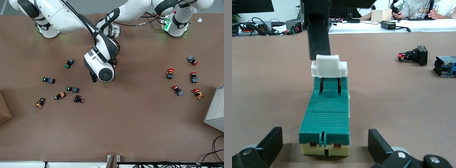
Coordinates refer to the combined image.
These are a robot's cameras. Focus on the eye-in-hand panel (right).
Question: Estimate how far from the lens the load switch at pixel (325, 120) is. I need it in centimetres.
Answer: 13.5 cm

